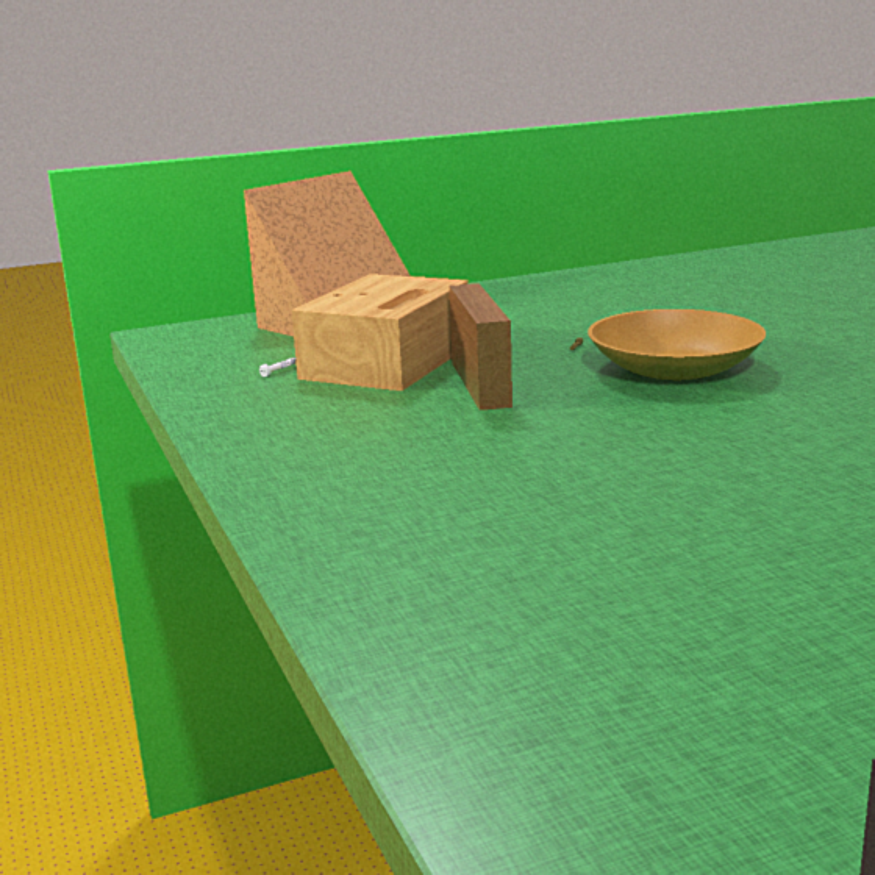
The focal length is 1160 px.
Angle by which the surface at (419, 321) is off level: 90°
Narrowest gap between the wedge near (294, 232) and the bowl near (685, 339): 20.3 cm
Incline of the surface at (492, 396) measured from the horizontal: 90°
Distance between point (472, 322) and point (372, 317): 8.4 cm
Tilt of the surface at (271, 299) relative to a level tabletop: 90°
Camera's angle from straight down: 69°
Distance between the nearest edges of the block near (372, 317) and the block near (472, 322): 0.7 cm
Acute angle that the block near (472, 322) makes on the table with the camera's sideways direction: 81°
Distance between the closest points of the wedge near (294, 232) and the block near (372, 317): 1.2 cm
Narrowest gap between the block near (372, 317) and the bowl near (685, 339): 10.8 cm
